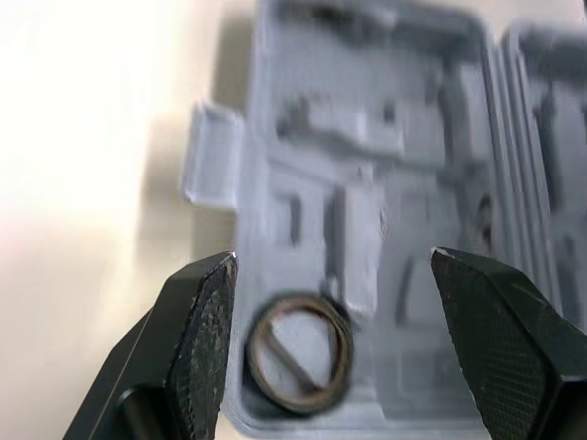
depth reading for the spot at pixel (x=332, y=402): 14 centimeters
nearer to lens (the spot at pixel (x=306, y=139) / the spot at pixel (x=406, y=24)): the spot at pixel (x=306, y=139)
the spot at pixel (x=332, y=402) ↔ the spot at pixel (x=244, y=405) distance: 3 centimeters
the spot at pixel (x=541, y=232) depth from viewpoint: 17 centimeters
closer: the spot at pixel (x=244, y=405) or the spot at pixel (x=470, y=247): the spot at pixel (x=244, y=405)
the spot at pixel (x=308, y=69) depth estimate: 19 centimeters
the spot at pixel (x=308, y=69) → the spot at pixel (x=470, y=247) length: 11 centimeters
